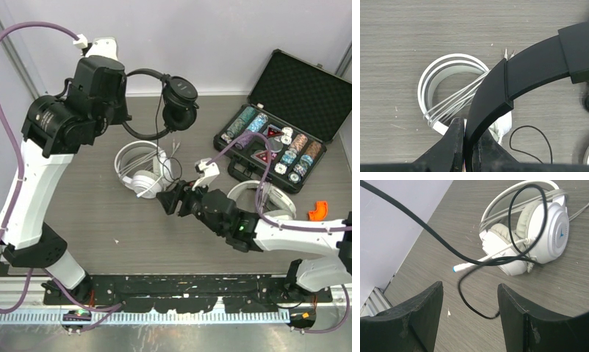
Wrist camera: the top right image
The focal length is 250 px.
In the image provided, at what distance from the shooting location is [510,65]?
0.10 metres

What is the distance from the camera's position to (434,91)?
554 mm

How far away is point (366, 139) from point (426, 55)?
23.4 centimetres

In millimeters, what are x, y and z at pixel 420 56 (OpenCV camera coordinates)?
(-129, -69, 587)

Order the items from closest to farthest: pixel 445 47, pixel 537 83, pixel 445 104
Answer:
1. pixel 537 83
2. pixel 445 104
3. pixel 445 47

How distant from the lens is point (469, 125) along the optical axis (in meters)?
0.11

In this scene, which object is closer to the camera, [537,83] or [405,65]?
[537,83]

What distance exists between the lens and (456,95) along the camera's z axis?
1.674ft

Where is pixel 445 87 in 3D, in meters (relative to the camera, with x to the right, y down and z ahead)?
(-0.067, 0.005, 0.574)

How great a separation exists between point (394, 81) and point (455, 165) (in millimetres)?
525

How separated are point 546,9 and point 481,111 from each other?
60.7 centimetres

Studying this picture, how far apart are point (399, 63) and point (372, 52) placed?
2.83 inches

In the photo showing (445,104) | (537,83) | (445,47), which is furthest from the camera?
(445,47)

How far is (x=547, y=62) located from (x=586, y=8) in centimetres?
65.5

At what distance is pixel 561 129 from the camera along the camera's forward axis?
0.57 m

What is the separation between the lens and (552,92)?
0.59m

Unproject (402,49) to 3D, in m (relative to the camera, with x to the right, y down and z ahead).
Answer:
(-0.172, -0.086, 0.587)

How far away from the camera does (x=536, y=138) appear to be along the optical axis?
564 millimetres

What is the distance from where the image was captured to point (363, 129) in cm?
53.9

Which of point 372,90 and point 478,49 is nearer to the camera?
point 372,90

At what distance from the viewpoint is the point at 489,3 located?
2.071 feet

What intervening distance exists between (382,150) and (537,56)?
52.1 cm
